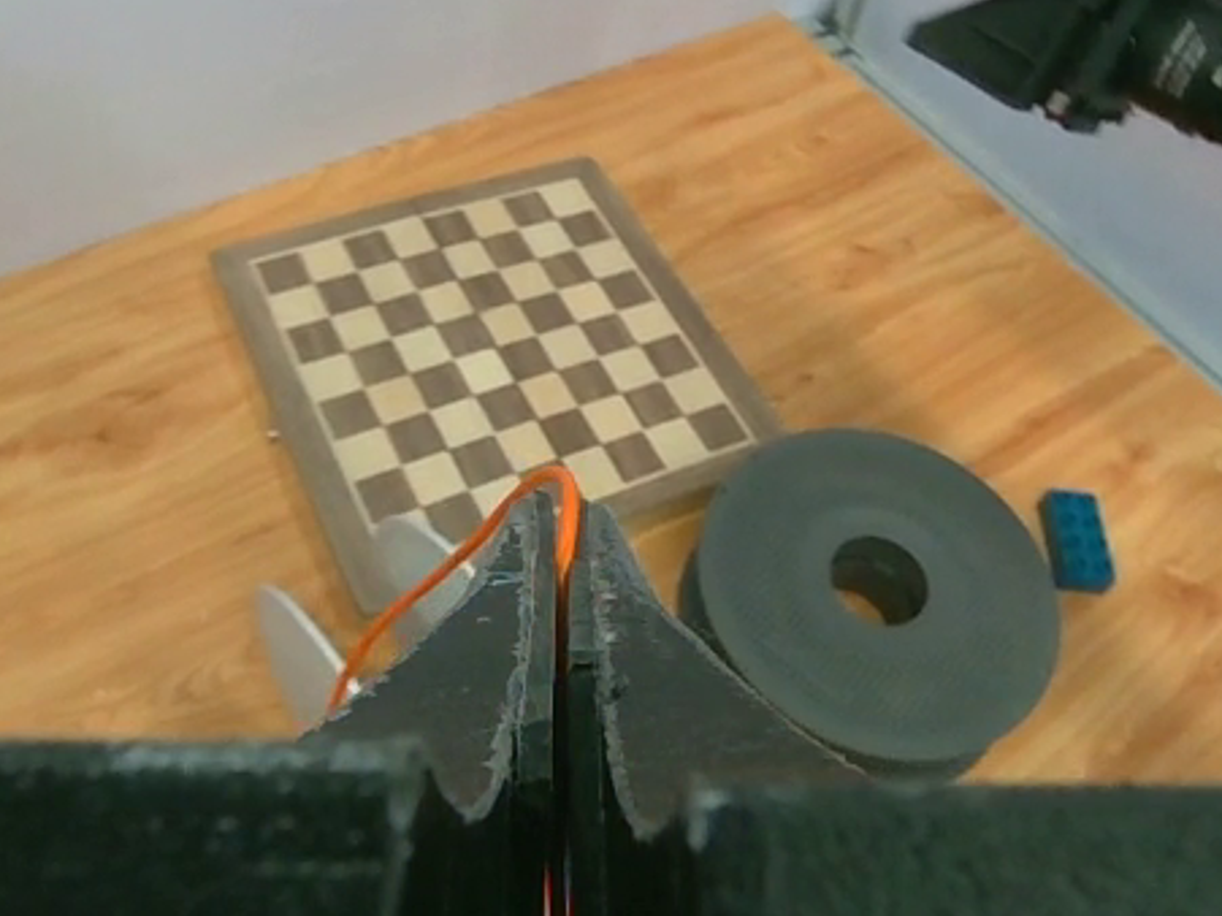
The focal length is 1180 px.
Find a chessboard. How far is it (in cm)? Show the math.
Position in the image: (478, 331)
Opposite edges: (281, 437), (687, 293)
Size in pixels = sqrt((687 - 281)**2 + (437 - 293)**2) = 431 px
Physical size ~ 28.6 cm
Distance from the camera = focal length * physical size / size in pixels = 1180 * 28.6 / 431 = 78.3 cm
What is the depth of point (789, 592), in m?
0.618
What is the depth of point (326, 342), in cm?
73.6
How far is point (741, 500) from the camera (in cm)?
65.1
